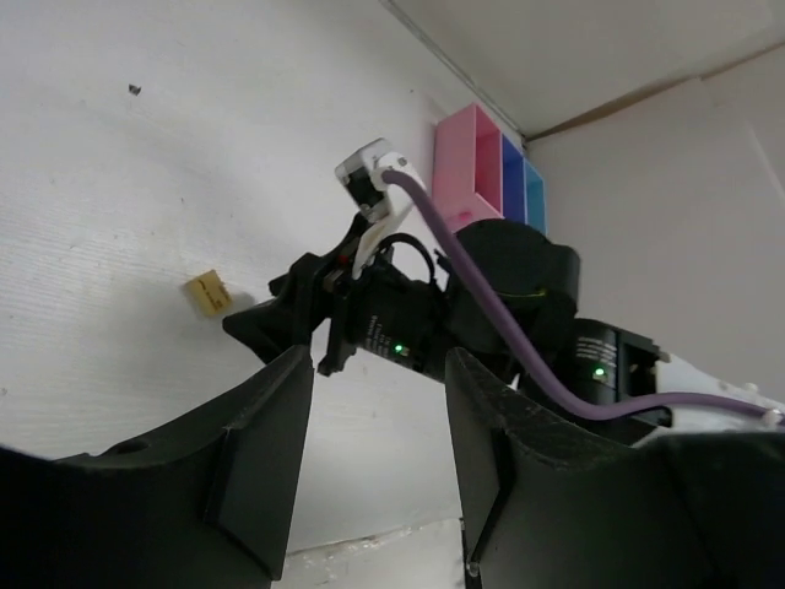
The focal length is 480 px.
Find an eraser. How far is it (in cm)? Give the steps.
Pixel: (211, 295)
Edge pixels: (196, 301), (224, 285)
Apparent size = sqrt((224 - 196)^2 + (301 - 285)^2) = 32 px
Physical size ≈ 2.4 cm
Distance = focal length * physical size / apparent size = 480 * 2.4 / 32 = 36.0 cm
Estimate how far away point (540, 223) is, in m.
0.799
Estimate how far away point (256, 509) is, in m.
0.092
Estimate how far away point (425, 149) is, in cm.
68.7
